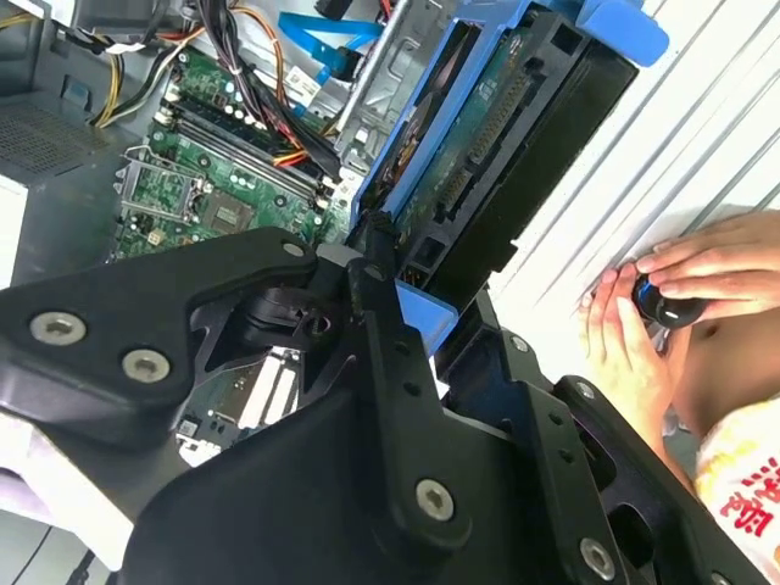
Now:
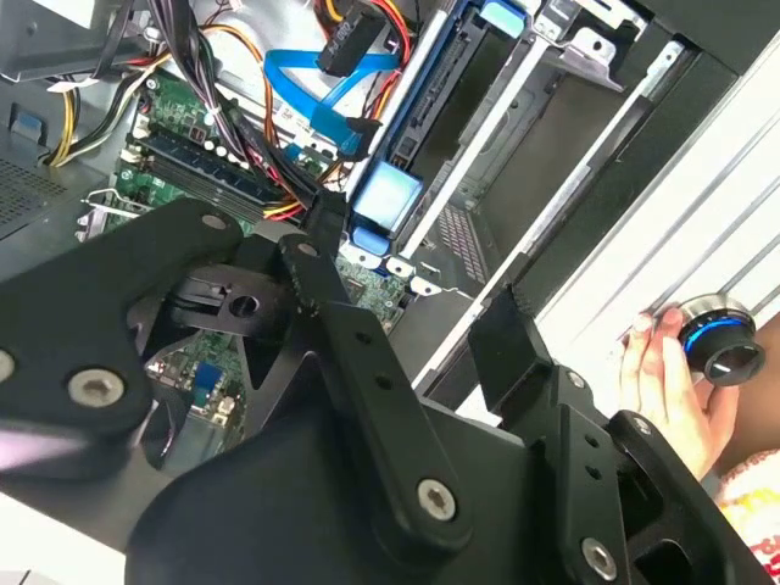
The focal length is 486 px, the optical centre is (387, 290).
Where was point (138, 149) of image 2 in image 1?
[169, 112]
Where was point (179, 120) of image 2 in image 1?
[204, 88]
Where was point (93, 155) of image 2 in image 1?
[130, 119]
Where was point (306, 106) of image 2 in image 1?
[307, 43]
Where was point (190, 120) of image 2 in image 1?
[214, 88]
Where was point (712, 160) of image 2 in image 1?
[657, 130]
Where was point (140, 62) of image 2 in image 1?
[175, 37]
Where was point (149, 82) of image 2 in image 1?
[180, 55]
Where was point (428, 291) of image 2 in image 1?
hidden
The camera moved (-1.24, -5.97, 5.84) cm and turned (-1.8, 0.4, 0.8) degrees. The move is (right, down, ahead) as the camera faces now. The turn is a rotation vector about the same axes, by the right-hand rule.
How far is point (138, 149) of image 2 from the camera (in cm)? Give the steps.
Match in image 1: (169, 112)
Lens distortion: small
Corrected for the turn = (169, 112) rotated by (1.8, -0.4, -0.8) degrees = (160, 97)
Shift in y = 97 - 149 = -52 px
Pixels from centre = 97 - 290 = -193 px
Depth = (focal length × move down - pixels from centre × move ahead) / shift = (486 × (-5.97) - (-193) × 5.84) / (-52) = (-2901.42 - (-1127.12)) / (-52) = -1774.3 / (-52) = 34.1 cm
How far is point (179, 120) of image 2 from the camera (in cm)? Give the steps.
Match in image 1: (204, 88)
Lens distortion: small
Corrected for the turn = (204, 88) rotated by (1.8, -0.4, -0.8) degrees = (195, 72)
Shift in y = 72 - 120 = -48 px
Pixels from centre = 72 - 290 = -218 px
Depth = (focal length × move down - pixels from centre × move ahead) / shift = (486 × (-5.97) - (-218) × 5.84) / (-48) = (-2901.42 - (-1273.12)) / (-48) = -1628.3 / (-48) = 33.9 cm
